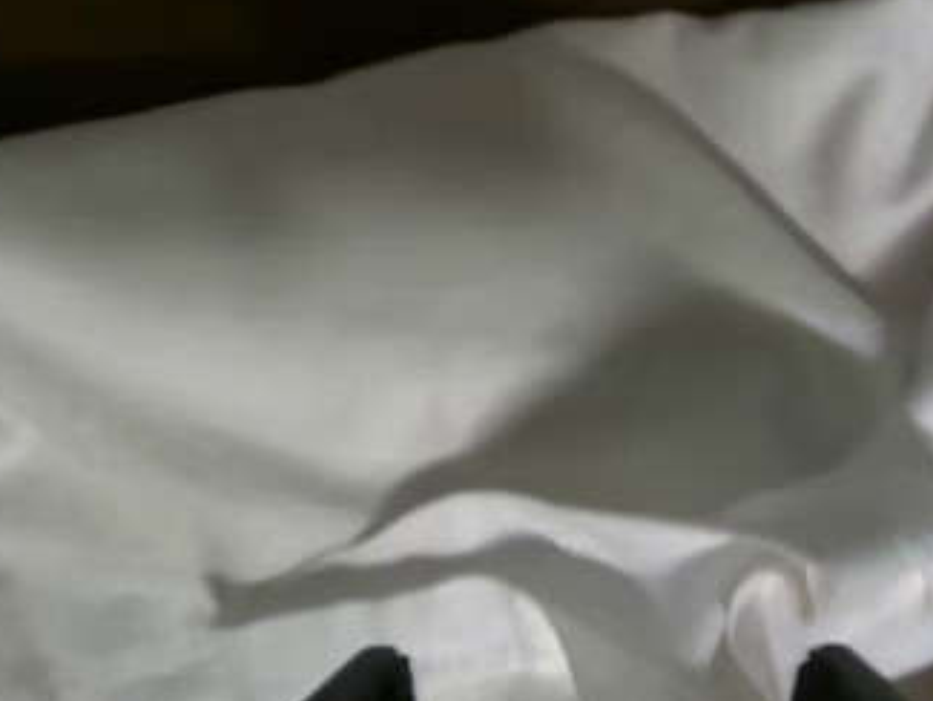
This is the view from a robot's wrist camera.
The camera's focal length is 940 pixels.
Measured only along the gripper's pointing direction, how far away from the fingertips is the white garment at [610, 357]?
0.083 m along the approach axis.
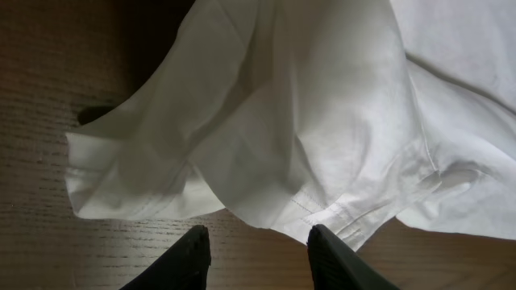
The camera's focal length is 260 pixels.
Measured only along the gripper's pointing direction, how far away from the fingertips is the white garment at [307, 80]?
0.063 m along the approach axis.
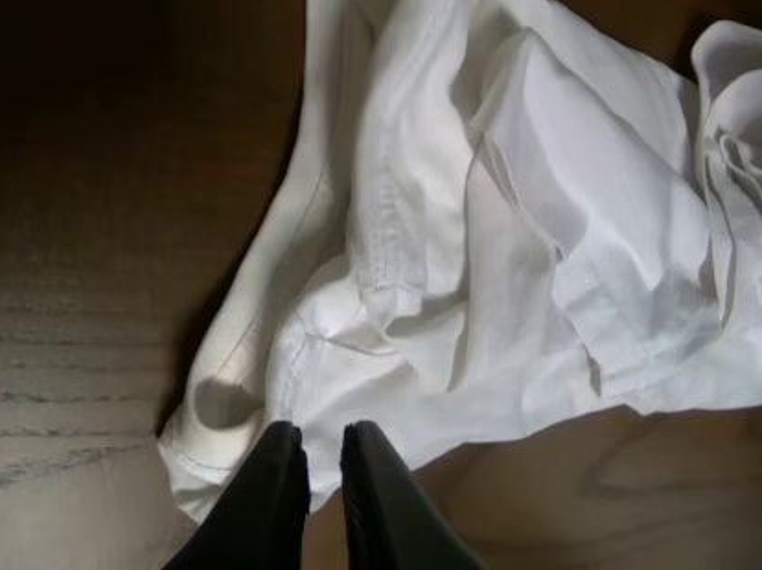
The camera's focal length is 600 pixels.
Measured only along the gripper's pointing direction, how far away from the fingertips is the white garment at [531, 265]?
0.101 m along the approach axis.
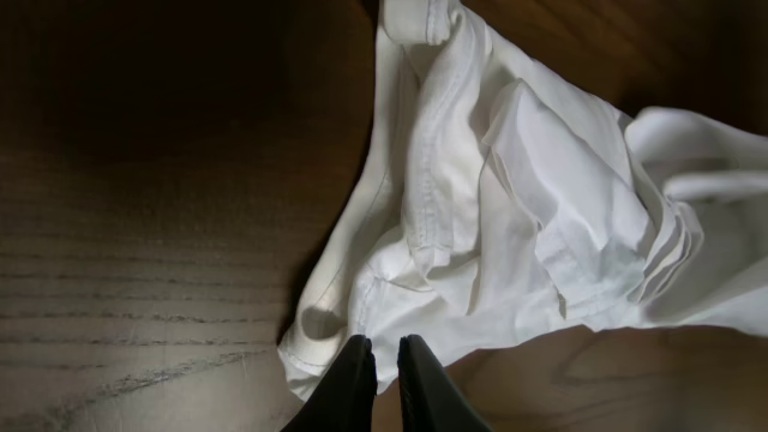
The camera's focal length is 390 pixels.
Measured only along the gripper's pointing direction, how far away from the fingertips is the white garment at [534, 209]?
0.091 m along the approach axis.
